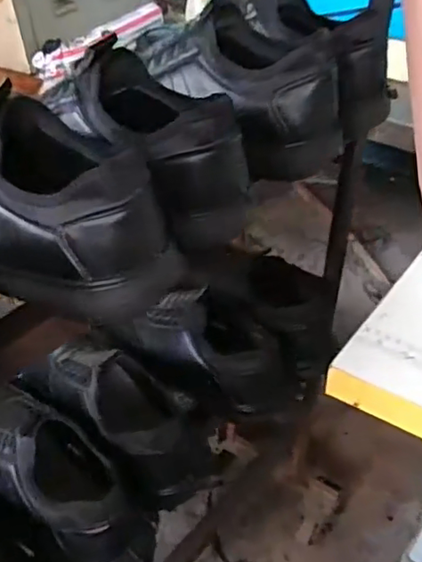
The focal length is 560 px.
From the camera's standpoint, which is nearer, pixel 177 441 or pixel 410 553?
pixel 177 441

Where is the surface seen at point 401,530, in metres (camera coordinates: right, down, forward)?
(0.393, 0.510, 1.082)

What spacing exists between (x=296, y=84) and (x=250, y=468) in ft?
2.722

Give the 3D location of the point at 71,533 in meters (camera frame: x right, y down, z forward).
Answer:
(-0.122, 0.222, 0.463)

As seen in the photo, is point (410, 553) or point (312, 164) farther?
point (410, 553)

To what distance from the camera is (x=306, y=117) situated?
481 millimetres

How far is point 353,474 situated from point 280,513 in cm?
18.5

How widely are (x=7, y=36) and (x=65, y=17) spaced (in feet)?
0.341

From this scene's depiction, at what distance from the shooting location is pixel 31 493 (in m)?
0.476

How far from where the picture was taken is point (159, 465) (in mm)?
506

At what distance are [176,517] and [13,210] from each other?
939mm

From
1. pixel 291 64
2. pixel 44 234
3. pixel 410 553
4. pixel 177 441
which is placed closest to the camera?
pixel 44 234

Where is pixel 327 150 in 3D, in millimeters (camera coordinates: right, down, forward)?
(99, -106, 503)

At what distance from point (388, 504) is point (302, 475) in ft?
0.710

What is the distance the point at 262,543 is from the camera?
3.508ft

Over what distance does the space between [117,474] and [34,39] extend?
2.571 feet

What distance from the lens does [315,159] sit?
49.7 centimetres

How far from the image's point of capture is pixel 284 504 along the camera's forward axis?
41.78 inches

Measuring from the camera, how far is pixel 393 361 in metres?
0.488

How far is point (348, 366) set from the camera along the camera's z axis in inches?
19.38

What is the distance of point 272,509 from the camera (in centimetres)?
107.4

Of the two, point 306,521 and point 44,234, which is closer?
point 44,234

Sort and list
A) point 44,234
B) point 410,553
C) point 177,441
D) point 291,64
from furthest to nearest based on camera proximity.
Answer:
point 410,553, point 177,441, point 291,64, point 44,234
